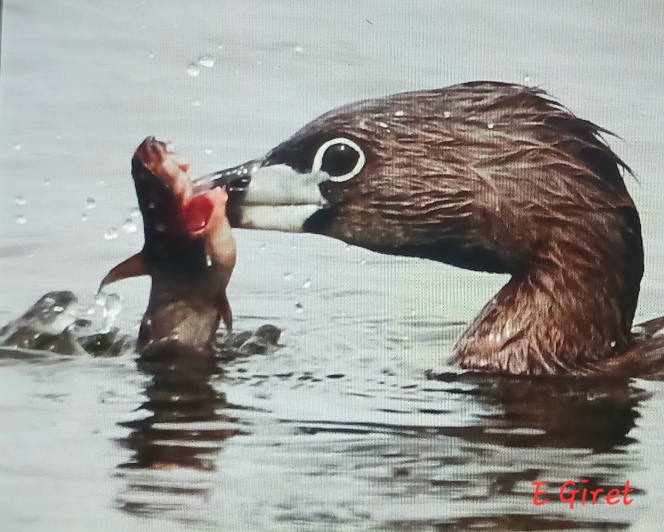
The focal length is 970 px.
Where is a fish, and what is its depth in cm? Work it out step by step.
Position in the image: (179, 254)
Edges: (169, 144), (188, 349)
Span in the image = sqrt((188 - 169)^2 + (349 - 144)^2) = 206 px
Real span: about 4.1 cm
Distance from the camera = focal length * real span / span in the image = 970 * 4.1 / 206 = 19.3 cm
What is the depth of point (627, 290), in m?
0.194
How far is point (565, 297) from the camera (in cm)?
19.3
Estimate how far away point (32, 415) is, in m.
0.193
